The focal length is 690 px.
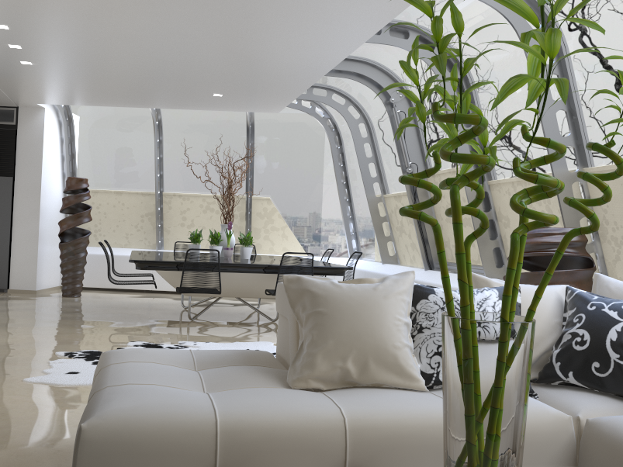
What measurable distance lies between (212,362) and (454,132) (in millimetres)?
1984

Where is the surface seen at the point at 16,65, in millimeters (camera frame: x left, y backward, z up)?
(3387, -7781, 1929)

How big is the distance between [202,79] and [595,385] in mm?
6297

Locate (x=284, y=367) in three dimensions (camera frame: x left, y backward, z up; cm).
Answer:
(13, -340, -66)

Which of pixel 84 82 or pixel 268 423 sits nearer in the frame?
pixel 268 423

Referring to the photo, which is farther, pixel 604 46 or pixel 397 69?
pixel 397 69

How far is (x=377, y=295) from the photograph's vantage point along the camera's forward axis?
2.97 m

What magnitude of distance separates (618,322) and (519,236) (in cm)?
178

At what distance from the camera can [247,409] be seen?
244 centimetres

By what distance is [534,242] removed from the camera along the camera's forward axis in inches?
184

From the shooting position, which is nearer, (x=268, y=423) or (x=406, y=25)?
(x=268, y=423)

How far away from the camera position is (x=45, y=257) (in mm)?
10881

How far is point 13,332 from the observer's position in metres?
6.82

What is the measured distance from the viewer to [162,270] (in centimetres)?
735

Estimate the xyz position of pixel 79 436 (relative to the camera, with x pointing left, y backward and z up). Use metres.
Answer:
(0.76, -2.23, -0.66)

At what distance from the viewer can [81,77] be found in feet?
27.3

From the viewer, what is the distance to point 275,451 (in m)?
2.37

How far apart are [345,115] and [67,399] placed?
21.6 feet

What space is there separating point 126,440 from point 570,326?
1970mm

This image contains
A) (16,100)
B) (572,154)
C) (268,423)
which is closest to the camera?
(268,423)

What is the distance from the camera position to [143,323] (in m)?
7.86

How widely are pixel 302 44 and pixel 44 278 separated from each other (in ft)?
21.6

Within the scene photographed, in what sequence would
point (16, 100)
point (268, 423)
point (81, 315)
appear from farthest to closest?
point (16, 100)
point (81, 315)
point (268, 423)
